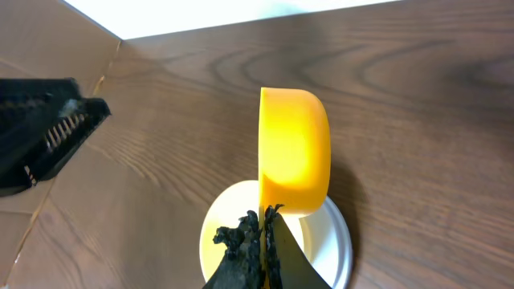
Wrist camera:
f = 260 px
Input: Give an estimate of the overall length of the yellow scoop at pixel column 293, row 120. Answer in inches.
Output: 2.2
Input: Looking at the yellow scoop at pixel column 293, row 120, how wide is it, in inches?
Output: 1.2
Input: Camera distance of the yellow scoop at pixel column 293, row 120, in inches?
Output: 4.3
